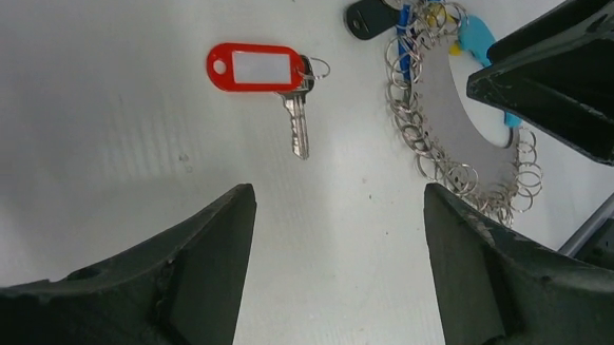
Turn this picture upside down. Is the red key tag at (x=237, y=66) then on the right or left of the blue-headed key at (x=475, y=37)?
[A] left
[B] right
[B]
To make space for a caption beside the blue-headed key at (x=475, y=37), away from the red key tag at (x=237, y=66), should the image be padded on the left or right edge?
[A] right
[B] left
[A]
